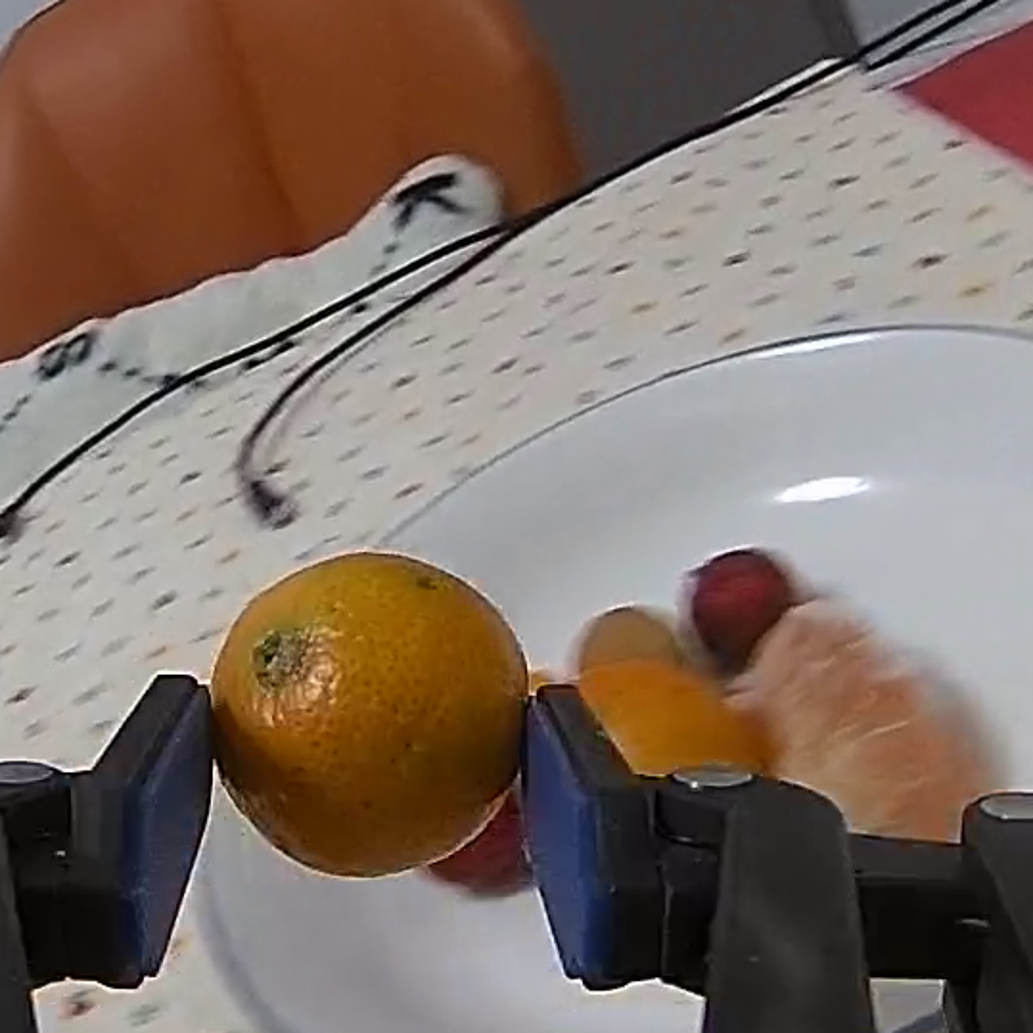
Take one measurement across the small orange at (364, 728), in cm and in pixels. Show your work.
Actual span ≈ 3.1 cm
Edge pixels: (350, 874), (382, 555)
Span in the image = √((382 - 350)² + (874 - 555)²) = 321 px
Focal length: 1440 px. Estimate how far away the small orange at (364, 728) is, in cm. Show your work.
Distance from the camera = focal length · actual span / span in the image = 1440 · 3.1 / 321 = 13.9 cm
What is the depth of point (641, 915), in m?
0.095
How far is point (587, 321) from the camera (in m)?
0.486
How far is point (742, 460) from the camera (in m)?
0.325
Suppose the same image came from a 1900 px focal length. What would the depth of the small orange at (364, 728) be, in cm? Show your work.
Distance from the camera = focal length · actual span / span in the image = 1900 · 3.1 / 321 = 18.3 cm
